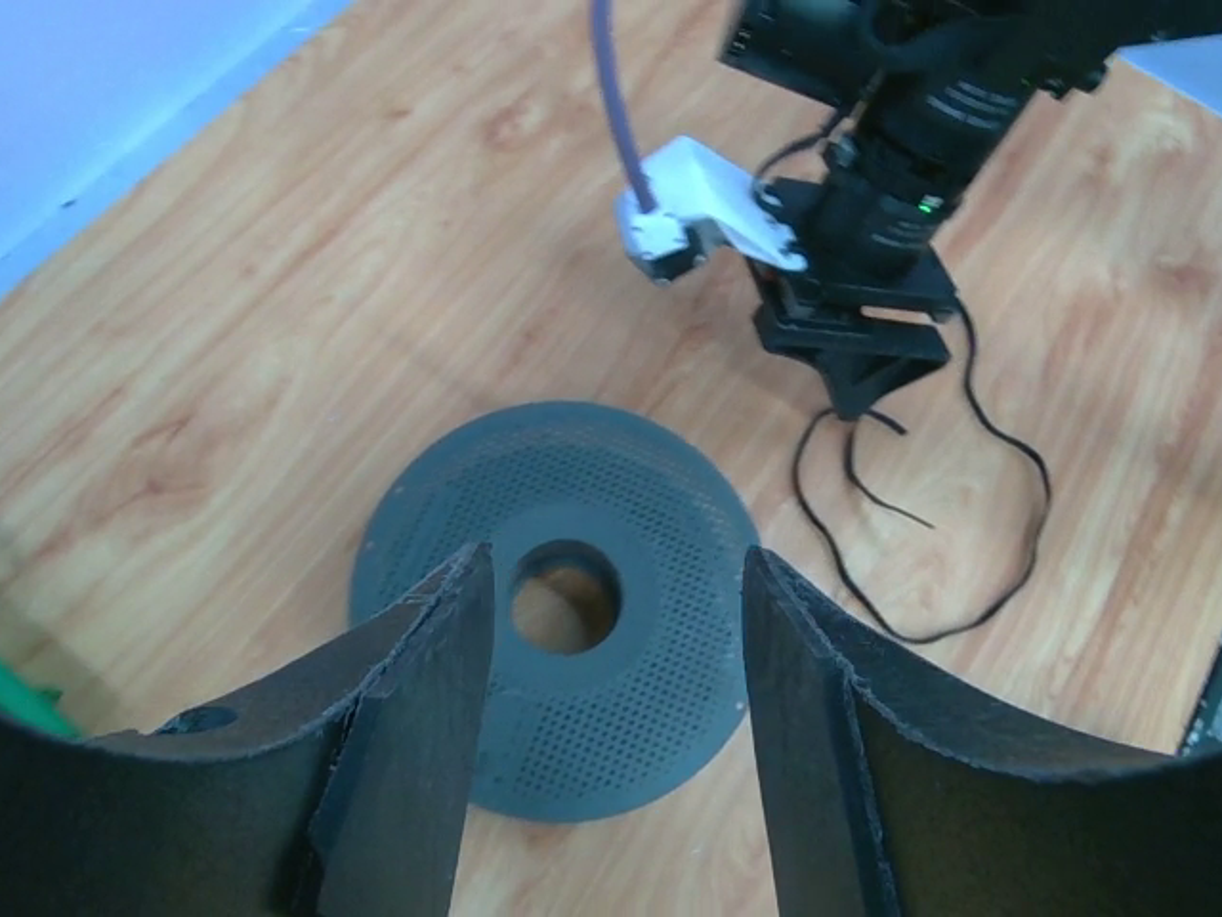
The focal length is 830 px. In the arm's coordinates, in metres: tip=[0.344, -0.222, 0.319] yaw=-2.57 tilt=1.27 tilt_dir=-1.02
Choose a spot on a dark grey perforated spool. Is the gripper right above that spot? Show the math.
Dark grey perforated spool: at (611, 717)
Where the gripper would land: (586, 702)
Gap right in the picture: about 0.011 m
Gap up in the picture: about -0.006 m
Picture right, in the arm's axes = (cos(yaw), sin(yaw)) = (cos(-2.57), sin(-2.57)) = (-0.841, -0.541)
Picture up, in the arm's axes = (-sin(yaw), cos(yaw)) = (0.541, -0.841)
Move = gap right * picture right + gap up * picture up = 0.011 * (-0.841, -0.541) + (-0.006) * (0.541, -0.841) = (-0.012, -0.001) m
Goal = tip + move = (0.344, -0.222) + (-0.012, -0.001) = (0.332, -0.223) m
Distance to move = sqrt((-0.012)^2 + (-0.001)^2) = 0.012 m
Lined up (within 0.02 m)? 0.012 < 0.02, so yes
